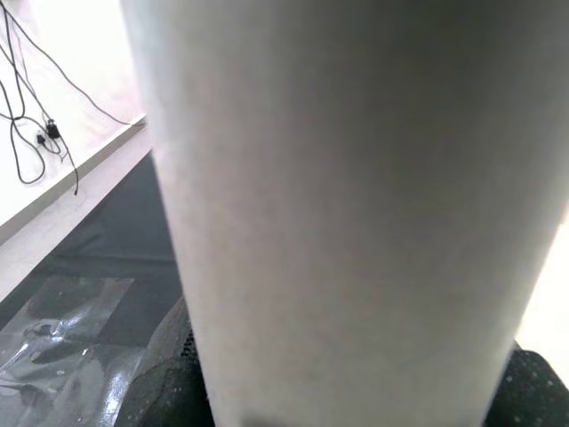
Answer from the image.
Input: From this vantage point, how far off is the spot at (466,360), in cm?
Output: 6.1 cm
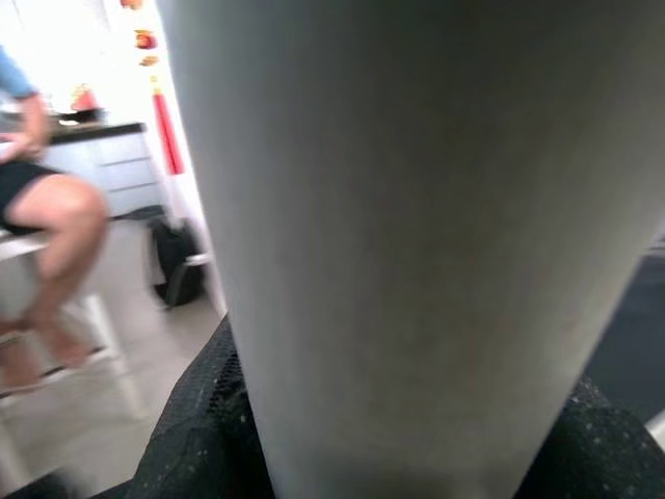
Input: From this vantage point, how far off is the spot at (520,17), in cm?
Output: 3.6 cm
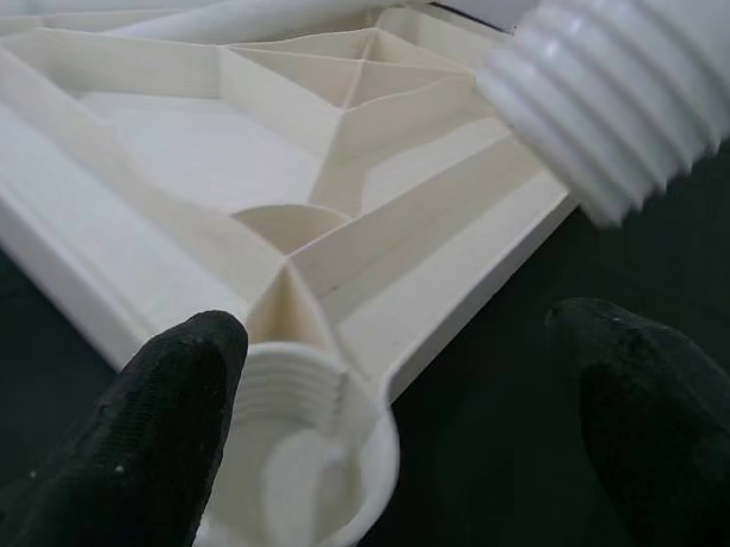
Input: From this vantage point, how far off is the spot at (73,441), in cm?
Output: 6.1 cm
